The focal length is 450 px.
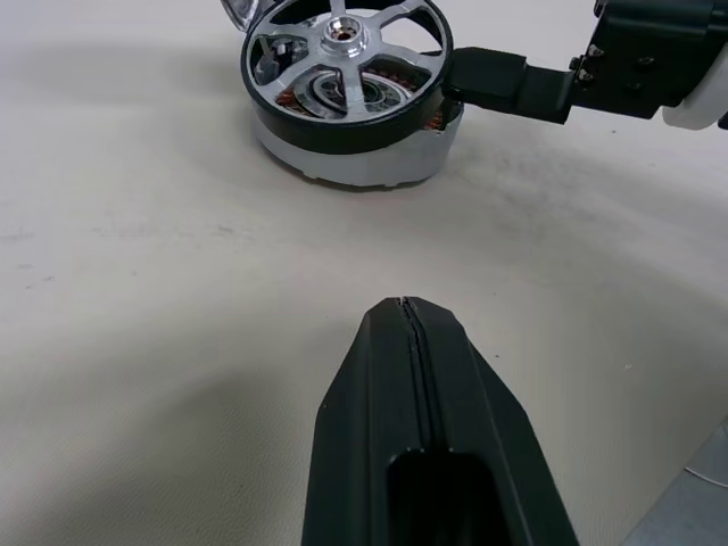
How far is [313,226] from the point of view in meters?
0.168

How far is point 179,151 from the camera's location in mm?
188

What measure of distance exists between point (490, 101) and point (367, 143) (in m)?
0.052

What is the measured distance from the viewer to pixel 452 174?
20.8 cm

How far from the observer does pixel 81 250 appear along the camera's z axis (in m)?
0.142

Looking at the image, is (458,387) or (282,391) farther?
(282,391)

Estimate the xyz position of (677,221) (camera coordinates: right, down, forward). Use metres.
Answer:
(0.151, -0.024, 0.210)

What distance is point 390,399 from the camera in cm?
6.3

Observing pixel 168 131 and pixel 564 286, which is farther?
pixel 168 131

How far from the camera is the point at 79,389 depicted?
0.110 metres

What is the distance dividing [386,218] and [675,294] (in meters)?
0.117

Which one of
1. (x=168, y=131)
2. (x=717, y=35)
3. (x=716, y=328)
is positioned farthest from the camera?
(x=168, y=131)

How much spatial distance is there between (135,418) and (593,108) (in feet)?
0.569

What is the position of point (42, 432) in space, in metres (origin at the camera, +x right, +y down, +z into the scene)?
(-0.074, 0.037, 0.102)

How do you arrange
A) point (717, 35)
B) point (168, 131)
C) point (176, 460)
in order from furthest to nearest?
point (168, 131) > point (717, 35) > point (176, 460)

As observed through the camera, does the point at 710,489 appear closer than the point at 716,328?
Yes

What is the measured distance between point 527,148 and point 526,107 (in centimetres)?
7.1

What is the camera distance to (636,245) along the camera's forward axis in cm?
19.1

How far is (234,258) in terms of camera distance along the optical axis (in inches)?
5.91

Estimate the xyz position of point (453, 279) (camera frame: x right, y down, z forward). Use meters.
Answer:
(0.032, 0.003, 0.160)

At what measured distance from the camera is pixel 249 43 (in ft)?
0.616

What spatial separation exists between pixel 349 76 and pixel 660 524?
7.01 inches

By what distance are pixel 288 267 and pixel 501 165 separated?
0.127 meters
